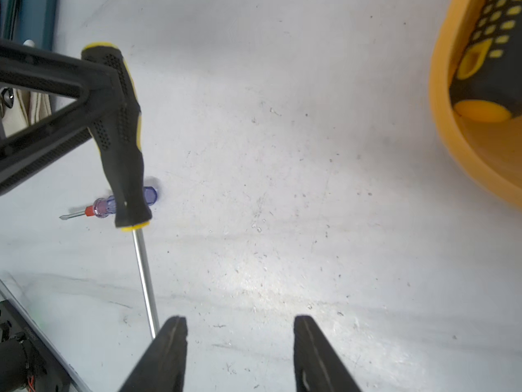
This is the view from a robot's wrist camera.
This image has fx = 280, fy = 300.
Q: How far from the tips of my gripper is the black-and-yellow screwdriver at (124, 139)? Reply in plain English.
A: The gap is 8.5 cm.
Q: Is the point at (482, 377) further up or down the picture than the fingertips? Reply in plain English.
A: In the picture, the point at (482, 377) appears further down.
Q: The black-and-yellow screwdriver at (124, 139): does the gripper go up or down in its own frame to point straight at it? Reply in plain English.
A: It's up.
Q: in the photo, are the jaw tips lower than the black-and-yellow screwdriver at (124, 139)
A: Yes.
